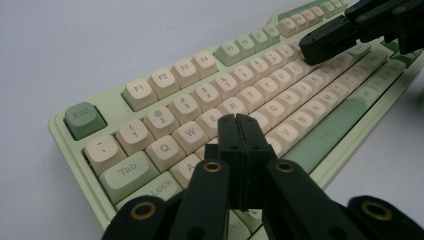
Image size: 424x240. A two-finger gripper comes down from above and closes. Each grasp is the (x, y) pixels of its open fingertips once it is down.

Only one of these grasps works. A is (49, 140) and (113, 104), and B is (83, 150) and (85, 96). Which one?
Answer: A

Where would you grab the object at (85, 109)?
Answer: [[49, 137], [115, 106]]

